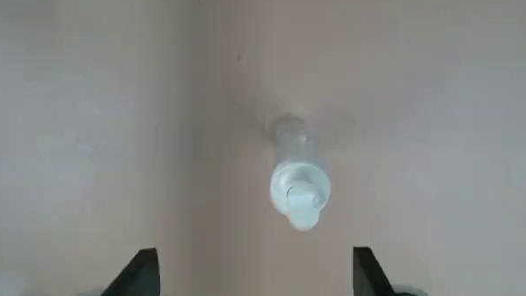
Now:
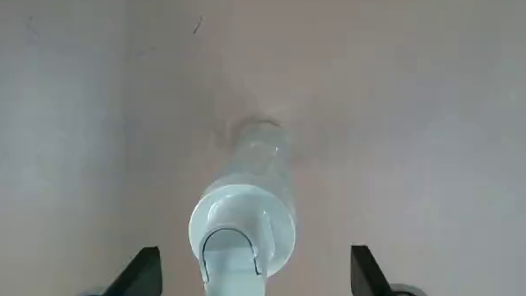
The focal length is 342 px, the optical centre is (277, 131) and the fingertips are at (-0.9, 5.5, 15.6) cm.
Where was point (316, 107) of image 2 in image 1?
[330, 106]
